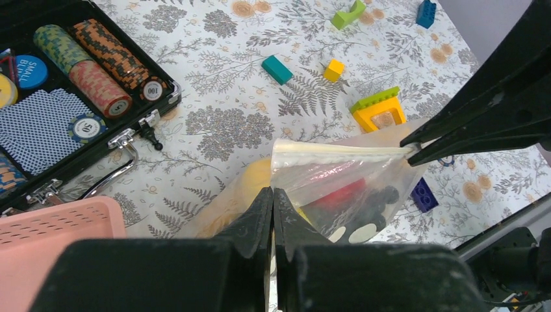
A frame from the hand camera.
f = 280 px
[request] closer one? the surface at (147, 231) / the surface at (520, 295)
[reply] The surface at (147, 231)
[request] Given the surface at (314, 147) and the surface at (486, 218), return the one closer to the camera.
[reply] The surface at (314, 147)
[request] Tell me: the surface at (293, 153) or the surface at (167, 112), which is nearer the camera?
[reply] The surface at (293, 153)
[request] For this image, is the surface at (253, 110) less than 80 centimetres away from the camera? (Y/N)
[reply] Y
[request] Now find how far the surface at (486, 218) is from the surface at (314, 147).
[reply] 48.8 centimetres
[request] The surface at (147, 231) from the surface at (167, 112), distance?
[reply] 16.2 centimetres
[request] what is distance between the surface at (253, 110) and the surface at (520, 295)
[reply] 51.4 centimetres
